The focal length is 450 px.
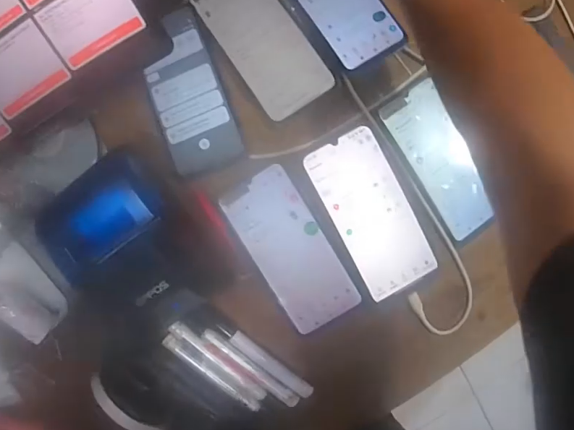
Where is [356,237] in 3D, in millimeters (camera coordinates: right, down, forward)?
(66, 21, 420)

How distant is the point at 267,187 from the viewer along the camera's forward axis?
0.413 m

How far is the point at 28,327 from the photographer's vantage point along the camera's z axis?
0.409 m

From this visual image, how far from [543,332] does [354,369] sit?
0.268 m

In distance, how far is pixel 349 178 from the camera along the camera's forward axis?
414 millimetres

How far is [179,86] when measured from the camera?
0.402 meters

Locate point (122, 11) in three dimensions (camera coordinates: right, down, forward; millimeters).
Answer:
(-129, -161, 308)

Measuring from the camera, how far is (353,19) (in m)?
0.400

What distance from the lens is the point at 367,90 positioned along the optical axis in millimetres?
411

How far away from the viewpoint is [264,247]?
0.418m

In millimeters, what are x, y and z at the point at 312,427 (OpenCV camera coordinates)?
(31, 228, 436)

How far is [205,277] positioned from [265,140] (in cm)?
14.2

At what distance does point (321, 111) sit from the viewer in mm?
411

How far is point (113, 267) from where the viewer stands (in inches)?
16.38
